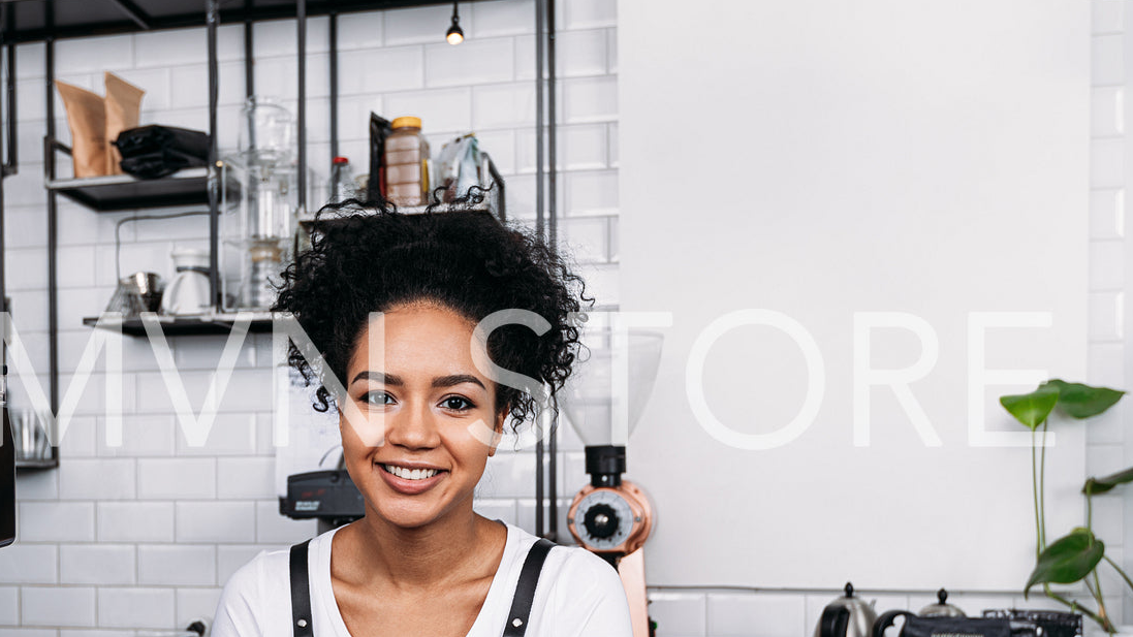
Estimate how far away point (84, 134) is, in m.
2.912
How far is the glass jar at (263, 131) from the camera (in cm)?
292.2
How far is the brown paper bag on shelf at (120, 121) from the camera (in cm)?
292.8
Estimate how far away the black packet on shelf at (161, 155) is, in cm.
281.2
